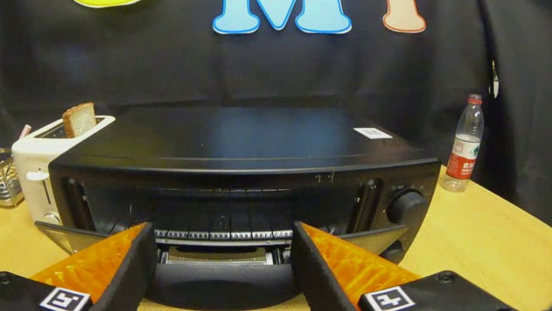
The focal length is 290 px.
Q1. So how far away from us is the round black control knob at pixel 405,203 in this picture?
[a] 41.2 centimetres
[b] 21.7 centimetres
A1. b

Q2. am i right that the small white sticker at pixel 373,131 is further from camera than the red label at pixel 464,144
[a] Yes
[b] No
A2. b

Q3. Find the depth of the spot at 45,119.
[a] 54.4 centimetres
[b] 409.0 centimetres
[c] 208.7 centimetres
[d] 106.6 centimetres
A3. a

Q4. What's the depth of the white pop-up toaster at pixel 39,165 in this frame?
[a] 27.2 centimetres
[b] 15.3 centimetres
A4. a

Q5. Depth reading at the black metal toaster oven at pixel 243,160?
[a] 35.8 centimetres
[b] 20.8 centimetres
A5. b

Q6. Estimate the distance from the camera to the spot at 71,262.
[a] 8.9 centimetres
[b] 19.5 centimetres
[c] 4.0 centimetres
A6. a

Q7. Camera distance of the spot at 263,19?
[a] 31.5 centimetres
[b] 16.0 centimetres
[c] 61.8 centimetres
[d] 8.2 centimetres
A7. c

